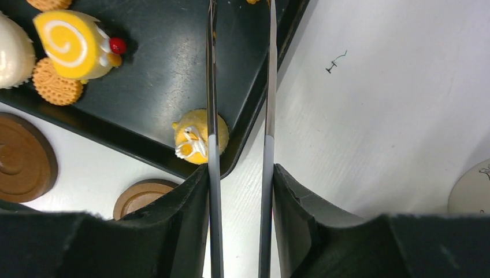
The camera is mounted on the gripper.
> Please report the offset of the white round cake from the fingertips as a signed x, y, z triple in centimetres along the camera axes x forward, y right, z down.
(8.0, -20.7, -9.3)
